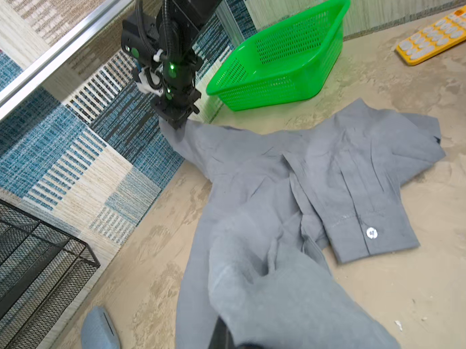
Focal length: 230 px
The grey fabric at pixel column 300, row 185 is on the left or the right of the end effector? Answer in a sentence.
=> To center on the grey fabric at pixel column 300, row 185, the arm must translate right.
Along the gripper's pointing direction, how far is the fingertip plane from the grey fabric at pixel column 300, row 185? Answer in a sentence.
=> The axial distance from the jaws to the grey fabric at pixel column 300, row 185 is 249 mm.
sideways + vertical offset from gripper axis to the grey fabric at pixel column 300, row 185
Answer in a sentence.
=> In the end effector's frame, pointing the fingers straight at the grey fabric at pixel column 300, row 185 calls for a shift of 106 mm right and 53 mm down.
